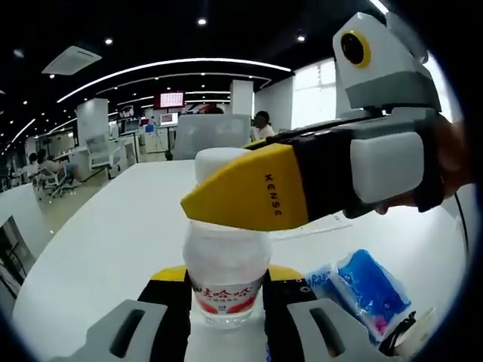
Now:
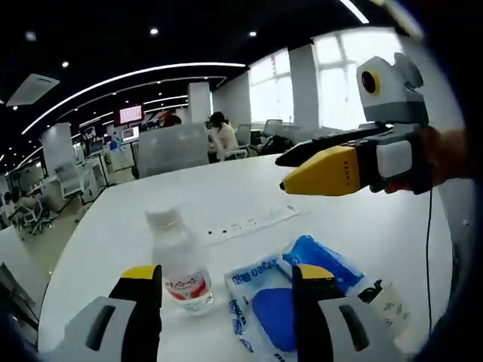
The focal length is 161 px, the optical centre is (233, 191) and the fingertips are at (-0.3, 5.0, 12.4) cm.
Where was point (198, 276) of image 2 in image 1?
[254, 286]
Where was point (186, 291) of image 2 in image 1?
[226, 304]
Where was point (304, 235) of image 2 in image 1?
[362, 249]
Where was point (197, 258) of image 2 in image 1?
[260, 262]
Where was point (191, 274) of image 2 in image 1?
[246, 284]
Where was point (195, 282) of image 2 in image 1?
[246, 294]
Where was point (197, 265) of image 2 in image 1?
[258, 272]
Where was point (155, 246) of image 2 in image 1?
[192, 237]
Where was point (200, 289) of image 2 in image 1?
[245, 304]
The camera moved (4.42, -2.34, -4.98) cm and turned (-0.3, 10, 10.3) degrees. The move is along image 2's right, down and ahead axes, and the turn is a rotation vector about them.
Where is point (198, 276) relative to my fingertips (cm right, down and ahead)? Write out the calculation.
In image 1: (254, 286)
Lens distortion: too large to triangulate
Depth: about 15.0 cm
Right of the camera: about -3.6 cm
Down from the camera: about 9.0 cm
From the fingertips = (right, down, depth) - fingertips = (-3.6, 9.0, 15.0) - (-0.3, 5.0, 12.4) = (-3.3, 4.0, 2.6) cm
Between the fingers? no
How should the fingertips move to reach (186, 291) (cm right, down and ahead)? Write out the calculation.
In image 1: (226, 304)
Lens distortion: too large to triangulate
Depth: about 14.6 cm
Right of the camera: about -5.1 cm
Down from the camera: about 11.0 cm
From the fingertips = (right, down, depth) - fingertips = (-5.1, 11.0, 14.6) - (-0.3, 5.0, 12.4) = (-4.8, 6.0, 2.2) cm
Between the fingers? no
